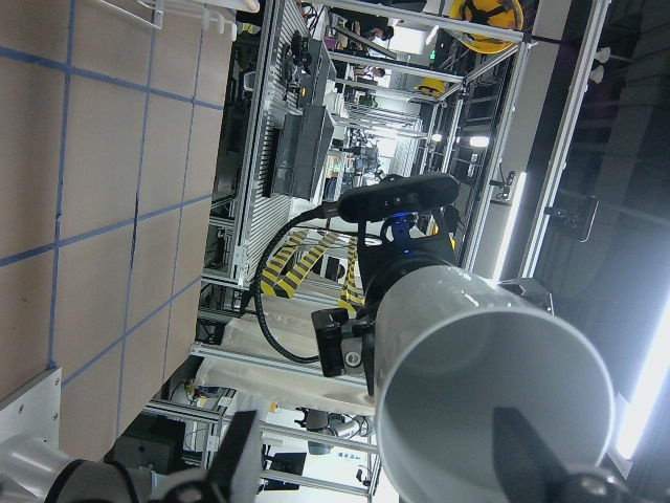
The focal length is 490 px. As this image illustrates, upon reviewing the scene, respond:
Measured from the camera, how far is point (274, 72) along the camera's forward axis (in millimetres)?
1882

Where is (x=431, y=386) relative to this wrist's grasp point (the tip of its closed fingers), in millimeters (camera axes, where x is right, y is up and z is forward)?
(42, -20, 123)

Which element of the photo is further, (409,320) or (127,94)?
(127,94)

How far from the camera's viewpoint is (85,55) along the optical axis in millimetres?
664

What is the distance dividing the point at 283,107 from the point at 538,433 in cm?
206.5

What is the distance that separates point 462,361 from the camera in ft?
0.941

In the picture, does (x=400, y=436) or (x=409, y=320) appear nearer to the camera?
(x=409, y=320)

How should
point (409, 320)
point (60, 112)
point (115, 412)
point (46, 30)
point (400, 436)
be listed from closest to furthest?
1. point (409, 320)
2. point (400, 436)
3. point (46, 30)
4. point (60, 112)
5. point (115, 412)

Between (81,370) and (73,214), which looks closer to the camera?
(73,214)

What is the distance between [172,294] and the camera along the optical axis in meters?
1.202

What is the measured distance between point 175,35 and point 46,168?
17.18 inches

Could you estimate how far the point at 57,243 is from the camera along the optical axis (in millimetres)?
689

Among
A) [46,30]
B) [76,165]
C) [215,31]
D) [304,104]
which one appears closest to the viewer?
[46,30]

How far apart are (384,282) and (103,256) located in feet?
2.126

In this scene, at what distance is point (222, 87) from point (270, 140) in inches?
28.35

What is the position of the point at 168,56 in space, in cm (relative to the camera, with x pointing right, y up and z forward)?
(-32.2, 37.4, 91.9)

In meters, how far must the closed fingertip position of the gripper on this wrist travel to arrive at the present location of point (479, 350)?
0.138

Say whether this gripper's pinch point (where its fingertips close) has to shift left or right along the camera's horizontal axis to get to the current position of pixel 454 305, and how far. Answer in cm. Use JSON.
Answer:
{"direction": "right", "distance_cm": 3.8}

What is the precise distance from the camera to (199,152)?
1.197m

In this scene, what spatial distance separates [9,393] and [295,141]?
5.214 ft

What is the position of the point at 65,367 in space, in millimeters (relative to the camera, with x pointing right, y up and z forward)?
(-437, -182, 777)

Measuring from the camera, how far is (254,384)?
244.0 cm

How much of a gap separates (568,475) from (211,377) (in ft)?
8.128

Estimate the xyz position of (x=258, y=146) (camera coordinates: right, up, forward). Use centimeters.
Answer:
(-30.5, 41.0, 185.7)

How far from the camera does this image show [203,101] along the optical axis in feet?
3.773

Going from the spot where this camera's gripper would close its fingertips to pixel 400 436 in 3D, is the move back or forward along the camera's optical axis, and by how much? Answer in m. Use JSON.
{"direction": "forward", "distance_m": 0.082}

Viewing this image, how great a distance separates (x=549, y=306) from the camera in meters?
0.304
